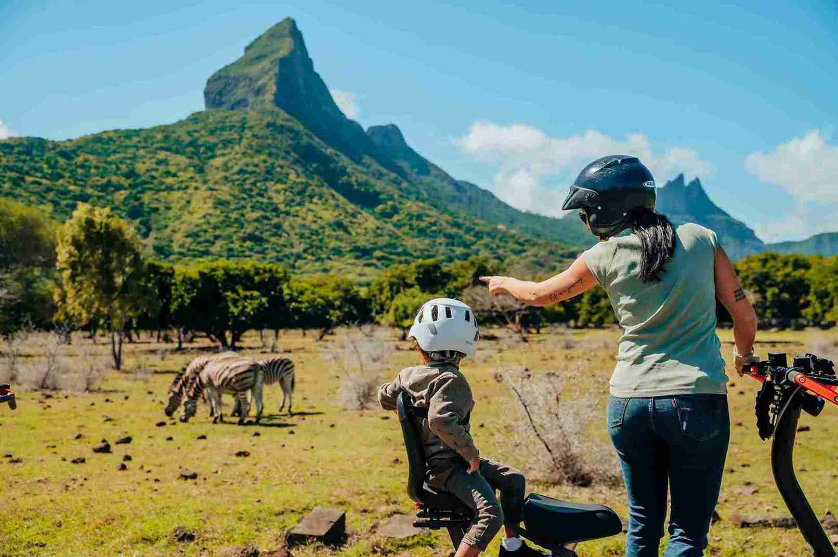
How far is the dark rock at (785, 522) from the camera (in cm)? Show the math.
Endpoints: (772, 521), (795, 523)
Actual size ≈ 28.2 cm
Apparent size = √((795 − 772)² + (523 − 521)²) = 23 px
Focal length ≈ 620 px
Depth = focal length × actual size / apparent size = 620 × 28.2 / 23 = 760.2 cm
